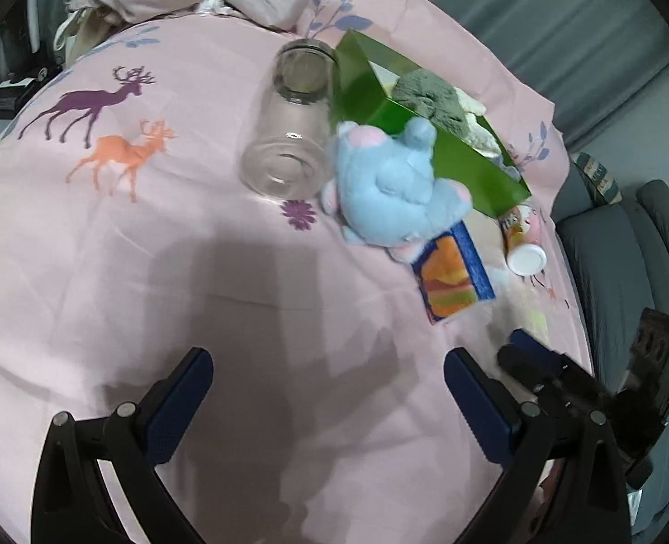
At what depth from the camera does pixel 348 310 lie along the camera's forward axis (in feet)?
0.543

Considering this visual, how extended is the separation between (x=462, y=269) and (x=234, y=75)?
0.264 m

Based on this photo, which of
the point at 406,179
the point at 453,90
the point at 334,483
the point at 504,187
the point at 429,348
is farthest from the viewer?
the point at 504,187

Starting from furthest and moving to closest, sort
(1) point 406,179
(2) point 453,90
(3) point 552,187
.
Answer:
(3) point 552,187, (2) point 453,90, (1) point 406,179

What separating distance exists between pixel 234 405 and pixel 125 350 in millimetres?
57

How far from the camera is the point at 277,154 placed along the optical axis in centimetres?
14.3

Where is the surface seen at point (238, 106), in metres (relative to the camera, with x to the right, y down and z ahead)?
(-0.080, -0.138, 0.192)

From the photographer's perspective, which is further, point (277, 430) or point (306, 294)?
point (306, 294)

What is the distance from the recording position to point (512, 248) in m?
0.306

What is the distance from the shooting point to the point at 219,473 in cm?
9.0

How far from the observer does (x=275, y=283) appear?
0.149 m

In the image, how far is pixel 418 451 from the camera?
142 mm

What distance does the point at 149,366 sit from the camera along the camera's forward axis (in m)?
0.097

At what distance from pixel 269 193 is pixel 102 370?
141mm

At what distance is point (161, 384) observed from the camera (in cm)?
7.4

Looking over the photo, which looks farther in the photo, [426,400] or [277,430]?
[426,400]

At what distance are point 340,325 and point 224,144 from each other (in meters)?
0.146

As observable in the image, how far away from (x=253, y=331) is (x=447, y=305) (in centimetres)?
12.9

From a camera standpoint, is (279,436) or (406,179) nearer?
(279,436)

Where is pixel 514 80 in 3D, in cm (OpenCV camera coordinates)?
(46.2, -48.6, 46.7)

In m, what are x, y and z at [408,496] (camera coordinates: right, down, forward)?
(0.045, 0.137, 0.124)

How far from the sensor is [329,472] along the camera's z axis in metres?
0.114

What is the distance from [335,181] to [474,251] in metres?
0.106
